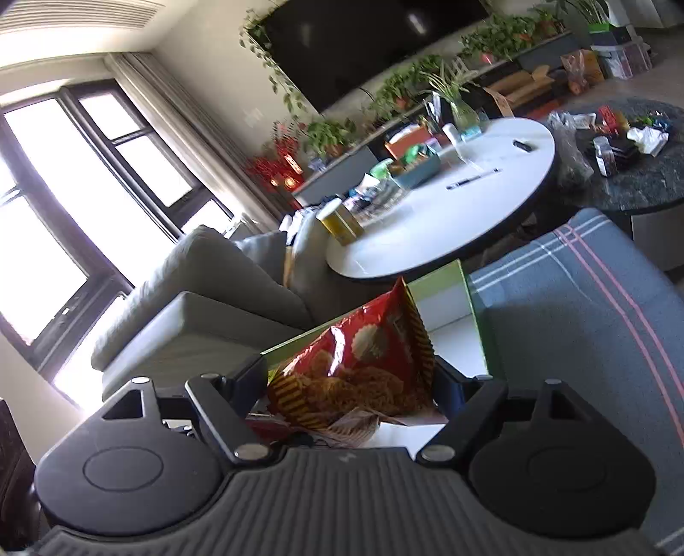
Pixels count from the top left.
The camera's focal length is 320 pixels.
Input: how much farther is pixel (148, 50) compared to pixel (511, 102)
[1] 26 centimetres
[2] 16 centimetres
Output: 1
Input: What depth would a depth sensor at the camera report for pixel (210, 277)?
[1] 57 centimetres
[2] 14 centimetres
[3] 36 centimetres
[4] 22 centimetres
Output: 1
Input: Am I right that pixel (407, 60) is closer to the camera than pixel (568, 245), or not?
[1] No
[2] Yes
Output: 1
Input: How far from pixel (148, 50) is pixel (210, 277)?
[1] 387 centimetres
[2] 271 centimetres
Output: 2
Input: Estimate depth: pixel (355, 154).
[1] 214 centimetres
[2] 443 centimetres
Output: 1
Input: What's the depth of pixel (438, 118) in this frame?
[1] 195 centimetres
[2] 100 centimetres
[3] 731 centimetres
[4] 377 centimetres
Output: 2
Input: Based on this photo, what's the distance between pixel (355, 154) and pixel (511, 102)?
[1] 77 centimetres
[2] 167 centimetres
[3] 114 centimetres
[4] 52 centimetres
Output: 3
